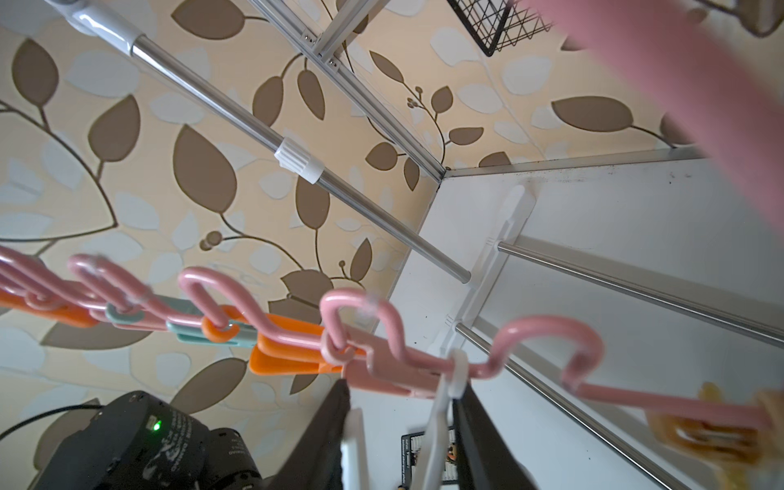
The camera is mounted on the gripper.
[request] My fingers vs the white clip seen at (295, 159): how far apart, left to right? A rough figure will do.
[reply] left by 0.11 m
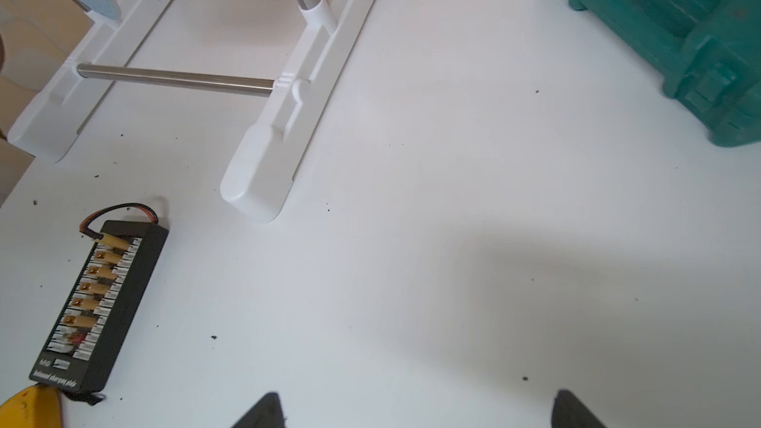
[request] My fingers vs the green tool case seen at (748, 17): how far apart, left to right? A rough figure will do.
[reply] right by 0.21 m
